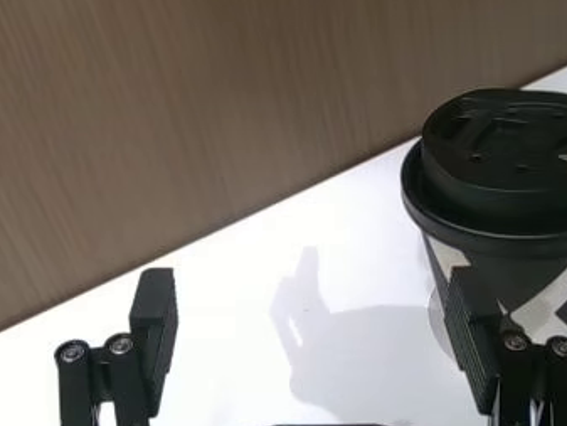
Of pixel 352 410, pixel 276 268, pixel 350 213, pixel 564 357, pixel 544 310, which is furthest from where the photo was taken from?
pixel 350 213

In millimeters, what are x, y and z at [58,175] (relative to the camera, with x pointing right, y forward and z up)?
(-122, 358, 20)

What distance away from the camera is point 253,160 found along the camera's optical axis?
1.344 feet

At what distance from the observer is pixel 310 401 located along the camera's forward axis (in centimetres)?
29.0

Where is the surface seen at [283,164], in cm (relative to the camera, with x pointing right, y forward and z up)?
(0.0, 42.1, 3.1)

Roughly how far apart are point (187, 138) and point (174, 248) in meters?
0.07

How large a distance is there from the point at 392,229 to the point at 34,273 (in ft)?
0.67

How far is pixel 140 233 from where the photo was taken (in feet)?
1.30

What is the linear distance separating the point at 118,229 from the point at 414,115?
21.2 centimetres

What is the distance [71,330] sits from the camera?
0.36 m

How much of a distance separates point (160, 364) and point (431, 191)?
0.11 m

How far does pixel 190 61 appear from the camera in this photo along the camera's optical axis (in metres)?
0.36

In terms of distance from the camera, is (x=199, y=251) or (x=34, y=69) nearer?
(x=34, y=69)

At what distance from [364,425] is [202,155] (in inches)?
11.22

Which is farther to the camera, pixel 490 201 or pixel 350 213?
pixel 350 213

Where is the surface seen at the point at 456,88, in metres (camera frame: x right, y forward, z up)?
(0.122, 0.460, 0.088)

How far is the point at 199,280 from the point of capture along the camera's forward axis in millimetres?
376

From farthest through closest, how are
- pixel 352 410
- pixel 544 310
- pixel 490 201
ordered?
1. pixel 352 410
2. pixel 544 310
3. pixel 490 201

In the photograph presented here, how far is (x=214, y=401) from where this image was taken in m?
0.30

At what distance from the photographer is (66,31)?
0.33m

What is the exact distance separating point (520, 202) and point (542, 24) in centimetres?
31.7

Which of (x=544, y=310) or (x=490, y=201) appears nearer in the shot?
(x=490, y=201)

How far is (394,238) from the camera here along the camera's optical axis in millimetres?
370
